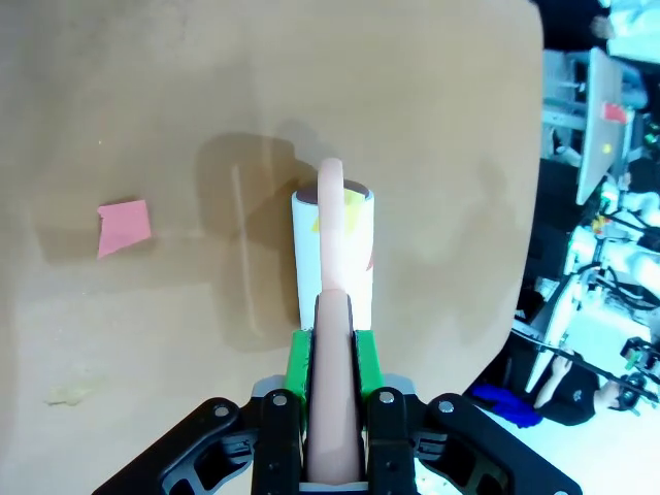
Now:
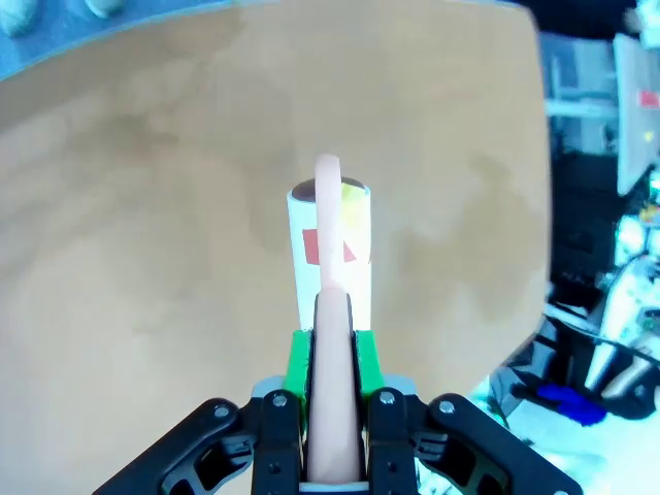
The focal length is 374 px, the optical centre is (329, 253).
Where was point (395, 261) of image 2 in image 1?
[388, 289]
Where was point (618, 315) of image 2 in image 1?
[561, 322]
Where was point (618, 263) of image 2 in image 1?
[566, 272]
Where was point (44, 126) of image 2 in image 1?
out of view
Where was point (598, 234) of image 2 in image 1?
[549, 242]
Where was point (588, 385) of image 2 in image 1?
[528, 389]
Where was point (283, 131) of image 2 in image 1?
[272, 108]
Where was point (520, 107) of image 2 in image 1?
[524, 112]
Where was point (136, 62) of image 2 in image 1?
out of view
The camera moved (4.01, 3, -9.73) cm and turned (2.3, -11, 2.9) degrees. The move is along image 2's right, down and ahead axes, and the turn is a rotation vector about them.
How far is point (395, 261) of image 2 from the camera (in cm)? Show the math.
Match in image 1: (388, 289)
Lens distortion: small
With the camera's turn undone = (388, 289) rotated by (-2.3, 11, -2.9) degrees = (468, 301)
Shift in x = 468 - 395 = 73 px
Pixels from centre = 468 - 329 = 139 px
Depth = (focal length × move right - pixels from centre × move ahead) / shift = (374 × 4.01 - 139 × (-9.73)) / 73 = (1499.74 - (-1352.47)) / 73 = 2852.21 / 73 = 39.1 cm
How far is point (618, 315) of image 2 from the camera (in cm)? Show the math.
Match in image 1: (561, 322)
Lens distortion: too large to triangulate
Estimated depth ≈ 141.1 cm
